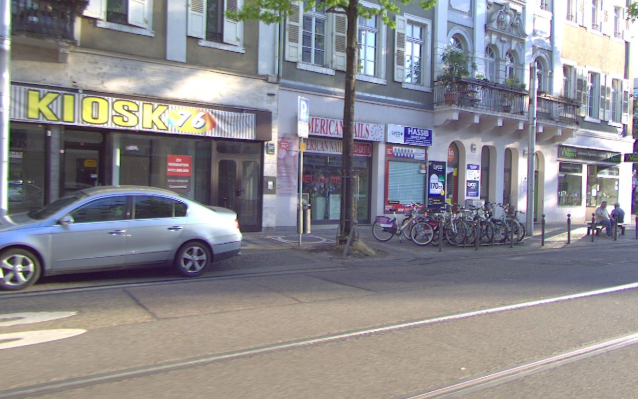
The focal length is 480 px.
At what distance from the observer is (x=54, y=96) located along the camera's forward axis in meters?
10.9

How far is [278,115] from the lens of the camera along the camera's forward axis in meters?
15.0

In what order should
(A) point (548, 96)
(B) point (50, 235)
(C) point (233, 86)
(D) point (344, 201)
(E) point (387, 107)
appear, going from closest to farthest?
1. (B) point (50, 235)
2. (D) point (344, 201)
3. (C) point (233, 86)
4. (E) point (387, 107)
5. (A) point (548, 96)

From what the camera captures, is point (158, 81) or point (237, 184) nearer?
point (158, 81)

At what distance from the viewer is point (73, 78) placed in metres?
11.2

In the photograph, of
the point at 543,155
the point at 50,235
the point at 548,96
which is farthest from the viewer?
the point at 543,155

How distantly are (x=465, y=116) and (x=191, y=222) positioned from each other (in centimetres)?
1395

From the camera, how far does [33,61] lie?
10.7 metres

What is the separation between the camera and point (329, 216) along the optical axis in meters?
16.7

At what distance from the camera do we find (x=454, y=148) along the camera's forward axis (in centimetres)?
2031

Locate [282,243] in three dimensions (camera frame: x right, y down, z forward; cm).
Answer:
(-93, 104, 1183)

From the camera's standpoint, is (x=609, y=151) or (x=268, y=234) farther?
(x=609, y=151)

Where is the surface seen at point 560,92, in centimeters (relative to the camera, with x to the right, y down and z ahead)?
(1070, -458, 2198)

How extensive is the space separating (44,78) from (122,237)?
232 inches

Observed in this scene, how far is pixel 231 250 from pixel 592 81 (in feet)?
80.8

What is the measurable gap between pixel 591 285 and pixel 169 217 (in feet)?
23.1

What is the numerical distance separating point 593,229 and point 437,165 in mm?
6244

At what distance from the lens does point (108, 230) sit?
7.37 meters

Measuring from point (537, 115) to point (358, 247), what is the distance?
544 inches

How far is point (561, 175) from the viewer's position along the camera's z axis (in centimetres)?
2608

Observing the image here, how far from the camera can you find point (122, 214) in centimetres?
756

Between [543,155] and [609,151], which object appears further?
[609,151]

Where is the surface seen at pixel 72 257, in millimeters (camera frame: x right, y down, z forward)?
(-3813, 863, 7107)
